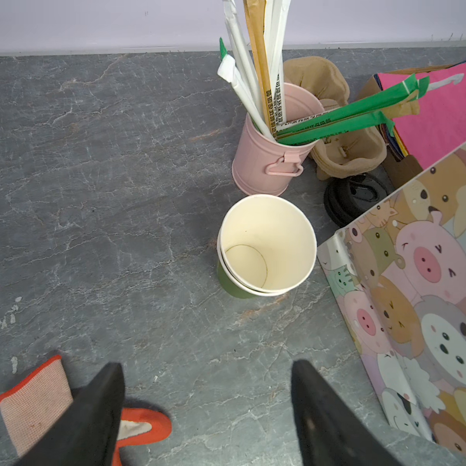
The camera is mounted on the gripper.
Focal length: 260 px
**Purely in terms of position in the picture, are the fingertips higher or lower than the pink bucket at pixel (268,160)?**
Lower

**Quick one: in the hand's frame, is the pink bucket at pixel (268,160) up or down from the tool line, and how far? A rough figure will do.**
Up by 14 millimetres

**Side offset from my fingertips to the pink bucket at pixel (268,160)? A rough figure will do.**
Right by 82 millimetres

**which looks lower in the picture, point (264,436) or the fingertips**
Point (264,436)

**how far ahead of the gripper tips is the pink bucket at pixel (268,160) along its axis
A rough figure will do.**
259 millimetres

